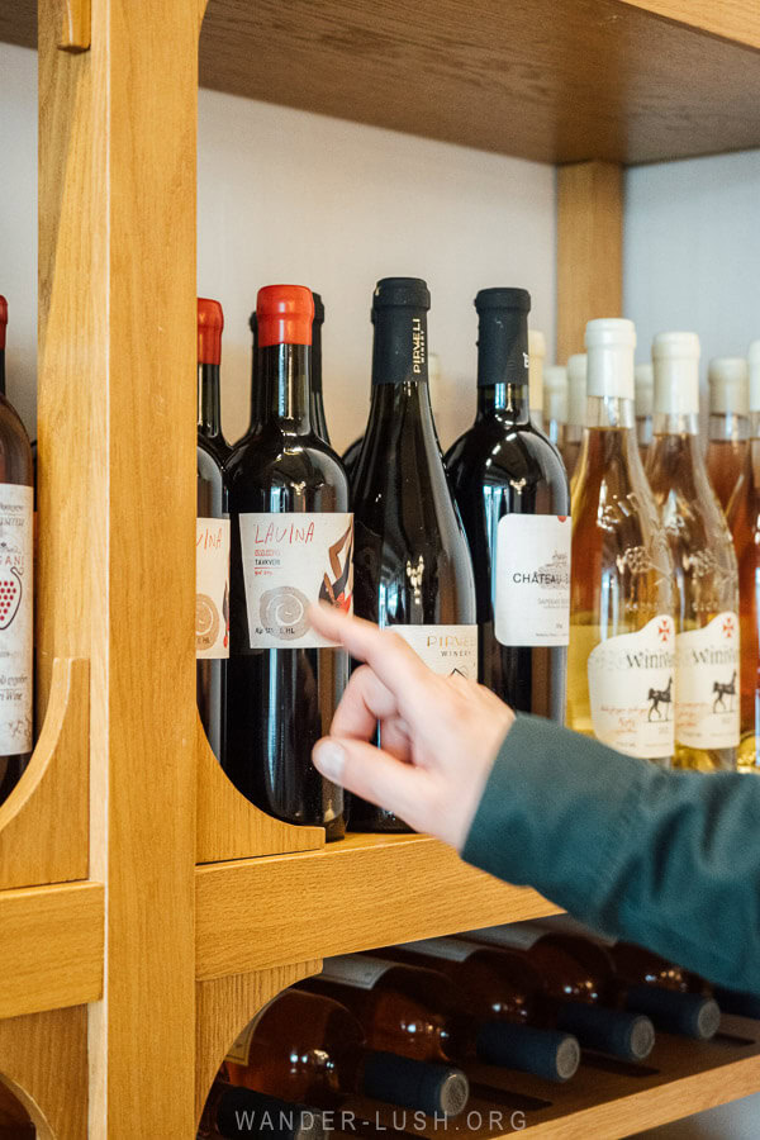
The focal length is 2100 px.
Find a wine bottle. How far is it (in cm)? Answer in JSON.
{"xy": [285, 582], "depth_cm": 105.6}
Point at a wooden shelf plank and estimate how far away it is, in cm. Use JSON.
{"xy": [345, 901], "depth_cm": 105.4}
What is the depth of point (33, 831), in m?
0.950
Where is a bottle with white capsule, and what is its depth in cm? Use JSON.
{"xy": [617, 570], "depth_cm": 131.2}
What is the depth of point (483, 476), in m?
1.204
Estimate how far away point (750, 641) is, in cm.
140.5
